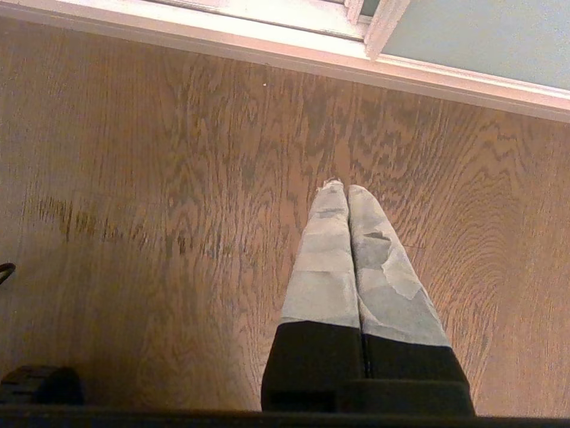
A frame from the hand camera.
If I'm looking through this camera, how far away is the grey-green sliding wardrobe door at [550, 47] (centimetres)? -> 37.3 cm
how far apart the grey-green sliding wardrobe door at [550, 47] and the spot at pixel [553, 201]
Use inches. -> 11.5 in
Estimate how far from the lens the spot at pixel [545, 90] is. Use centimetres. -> 47.2 cm
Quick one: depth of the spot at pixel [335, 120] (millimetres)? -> 570 mm
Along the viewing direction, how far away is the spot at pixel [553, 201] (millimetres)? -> 572 mm
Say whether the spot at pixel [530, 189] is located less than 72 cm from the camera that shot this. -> Yes
